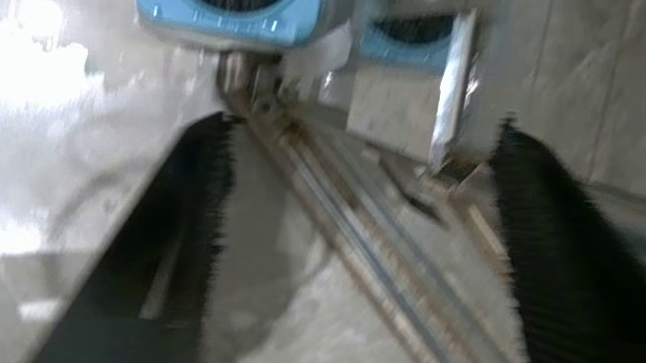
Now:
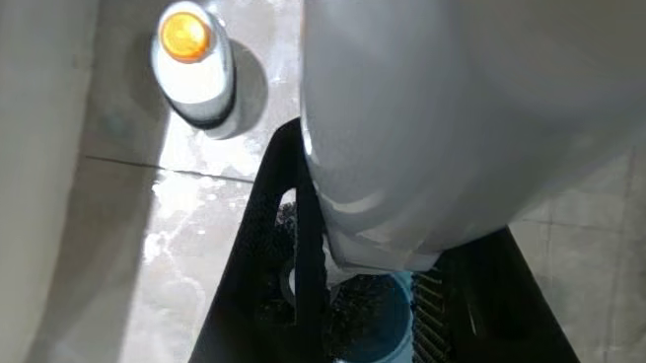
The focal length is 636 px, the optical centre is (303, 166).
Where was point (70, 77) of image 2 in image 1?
out of view
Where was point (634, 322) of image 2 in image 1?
[568, 47]
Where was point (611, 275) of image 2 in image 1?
out of view
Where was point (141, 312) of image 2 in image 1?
out of view
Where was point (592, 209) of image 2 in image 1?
out of view
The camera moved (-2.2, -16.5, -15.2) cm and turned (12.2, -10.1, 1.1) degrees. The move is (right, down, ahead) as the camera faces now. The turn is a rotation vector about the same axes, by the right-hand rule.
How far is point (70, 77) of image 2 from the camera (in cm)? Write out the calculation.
Same point in image 1: out of view, so can't triangulate
Depth ≈ 63.8 cm
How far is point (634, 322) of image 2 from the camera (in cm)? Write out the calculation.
Same point in image 1: (568, 47)
Lens distortion: small
Corrected for the turn = (568, 47) rotated by (-12.2, 10.1, -1.1) degrees = (704, 173)
Parallax in y = 173 - 322 = -149 px
Pixels from centre = 173 - 166 = 7 px
Depth = (focal length × move down - pixels from centre × move ahead) / parallax = (636 × (-16.5) - 7 × (-15.2)) / (-149) = (-10494 - (-106.4)) / (-149) = -10387.6 / (-149) = 69.7 cm
